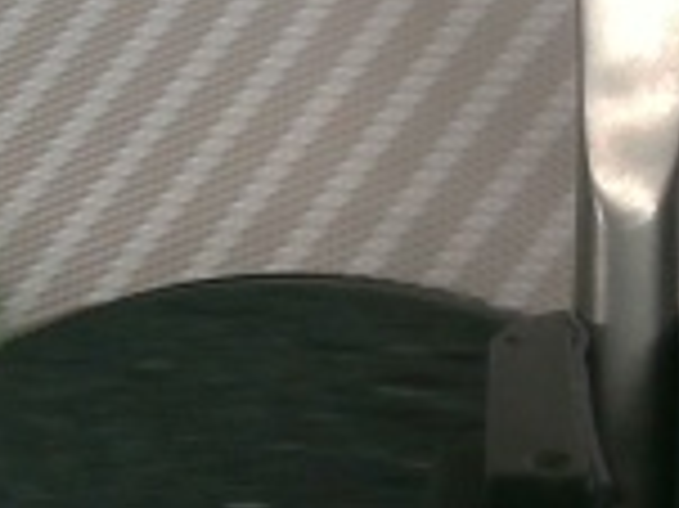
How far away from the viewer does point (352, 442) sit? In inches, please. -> I'd estimate 6.2 inches.
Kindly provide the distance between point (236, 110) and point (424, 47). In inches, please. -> Somewhere around 1.5 inches.
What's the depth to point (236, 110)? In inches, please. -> 7.7 inches from the camera.
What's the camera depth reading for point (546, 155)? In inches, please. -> Looks like 7.0 inches.
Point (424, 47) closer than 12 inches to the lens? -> yes
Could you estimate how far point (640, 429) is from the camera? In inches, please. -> Roughly 3.7 inches from the viewpoint.
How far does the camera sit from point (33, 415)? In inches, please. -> 6.6 inches or so.
